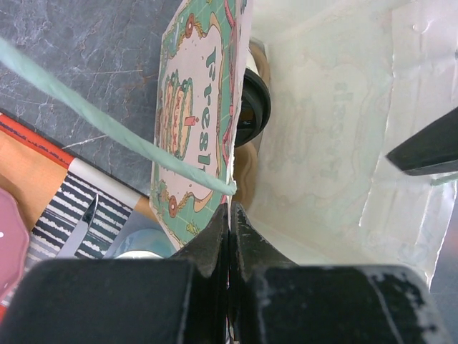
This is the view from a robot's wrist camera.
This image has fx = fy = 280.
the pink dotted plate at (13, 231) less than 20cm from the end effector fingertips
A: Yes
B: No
B
